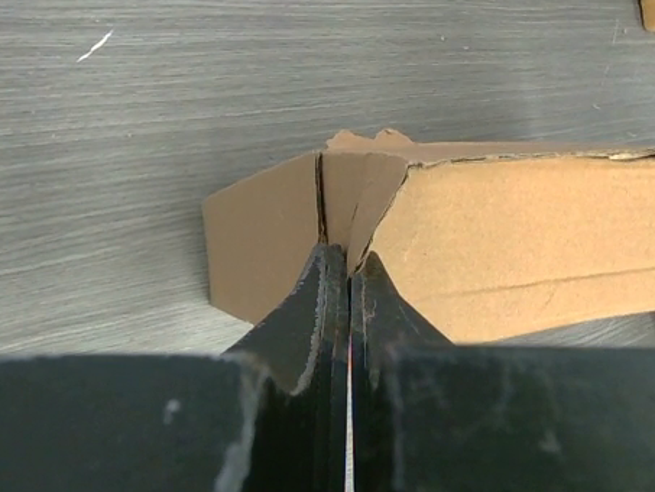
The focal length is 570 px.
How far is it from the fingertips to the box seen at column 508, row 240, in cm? That's about 6.3 cm.
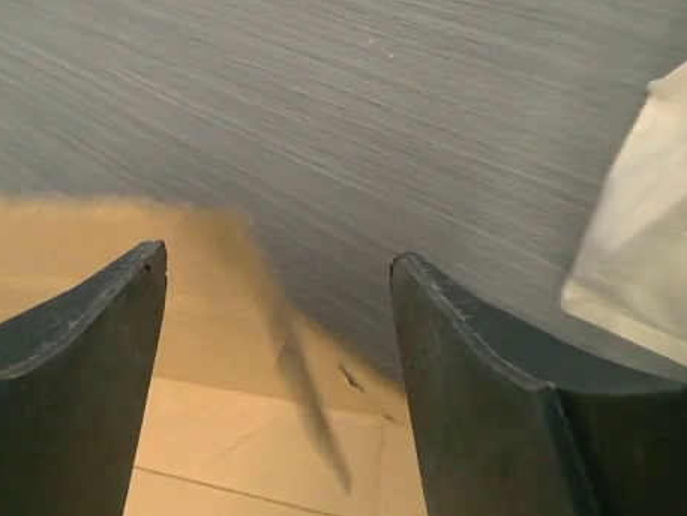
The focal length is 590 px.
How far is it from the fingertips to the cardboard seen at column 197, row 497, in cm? That's about 28.3 cm.
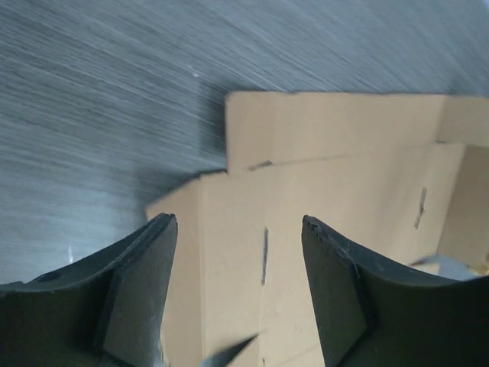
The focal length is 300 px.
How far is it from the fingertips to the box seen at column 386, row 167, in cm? That's about 25.6 cm.
